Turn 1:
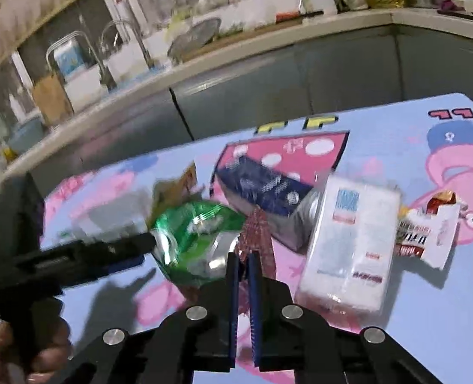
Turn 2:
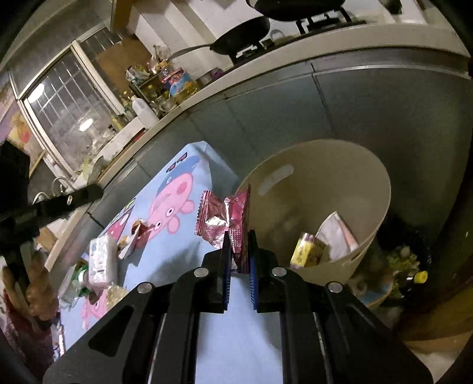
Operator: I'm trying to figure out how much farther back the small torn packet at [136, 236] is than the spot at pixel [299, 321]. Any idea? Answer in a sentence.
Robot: The camera's distance to the small torn packet at [136, 236] is greater than its distance to the spot at pixel [299, 321] by 22.8 centimetres.
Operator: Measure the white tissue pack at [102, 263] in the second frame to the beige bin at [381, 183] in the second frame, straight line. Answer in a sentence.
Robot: Measured point to point, the white tissue pack at [102, 263] in the second frame and the beige bin at [381, 183] in the second frame are 43.5 centimetres apart.
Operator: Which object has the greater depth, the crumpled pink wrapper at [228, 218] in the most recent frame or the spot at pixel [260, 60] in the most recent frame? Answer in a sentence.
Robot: For the crumpled pink wrapper at [228, 218] in the most recent frame versus the spot at pixel [260, 60] in the most recent frame, the deeper object is the spot at pixel [260, 60] in the most recent frame.
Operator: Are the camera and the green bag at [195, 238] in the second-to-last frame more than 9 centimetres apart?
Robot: Yes
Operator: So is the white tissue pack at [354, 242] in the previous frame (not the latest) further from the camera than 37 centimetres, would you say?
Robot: No
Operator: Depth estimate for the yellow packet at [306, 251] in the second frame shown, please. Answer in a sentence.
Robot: The estimated depth of the yellow packet at [306, 251] in the second frame shown from the camera is 23.5 centimetres.
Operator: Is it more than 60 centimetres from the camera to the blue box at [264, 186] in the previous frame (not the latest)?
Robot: No
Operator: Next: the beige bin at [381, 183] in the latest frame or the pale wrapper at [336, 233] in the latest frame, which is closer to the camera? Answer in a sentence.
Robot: Comparing the beige bin at [381, 183] in the latest frame with the pale wrapper at [336, 233] in the latest frame, the nearer to the camera is the beige bin.
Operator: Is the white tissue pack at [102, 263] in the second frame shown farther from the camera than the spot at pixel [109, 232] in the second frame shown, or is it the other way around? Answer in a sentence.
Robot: Of the white tissue pack at [102, 263] in the second frame shown and the spot at pixel [109, 232] in the second frame shown, the more distant from the viewpoint is the spot at pixel [109, 232] in the second frame shown.
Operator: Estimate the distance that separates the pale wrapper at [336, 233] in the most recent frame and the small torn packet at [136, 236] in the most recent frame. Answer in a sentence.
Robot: In the real scene, the pale wrapper at [336, 233] in the most recent frame and the small torn packet at [136, 236] in the most recent frame are separated by 34.9 centimetres, point to point.
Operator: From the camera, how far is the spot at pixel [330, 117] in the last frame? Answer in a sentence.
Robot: The depth at the spot at pixel [330, 117] in the last frame is 36.6 centimetres.
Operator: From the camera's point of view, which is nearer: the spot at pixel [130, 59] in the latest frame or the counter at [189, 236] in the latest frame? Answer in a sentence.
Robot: In the depth comparison of the spot at pixel [130, 59] in the latest frame and the counter at [189, 236] in the latest frame, the closer one is the counter at [189, 236] in the latest frame.
